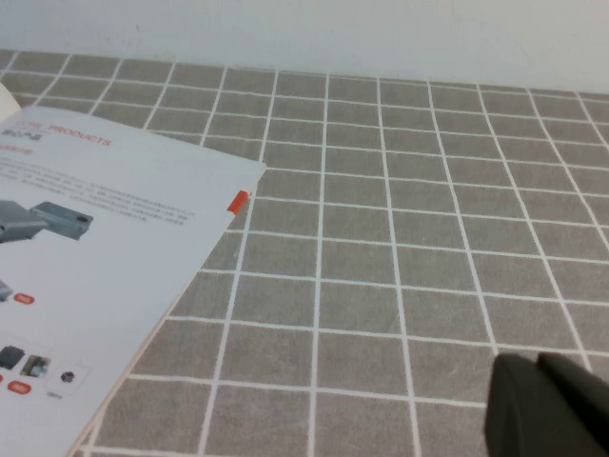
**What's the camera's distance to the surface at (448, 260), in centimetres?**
36.5 cm

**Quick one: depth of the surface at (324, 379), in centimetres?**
28.9 cm

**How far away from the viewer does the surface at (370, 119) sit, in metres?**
0.499 m

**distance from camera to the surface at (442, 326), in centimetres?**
32.2 cm

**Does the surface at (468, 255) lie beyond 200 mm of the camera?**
yes

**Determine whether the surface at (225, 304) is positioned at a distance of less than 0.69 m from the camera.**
yes

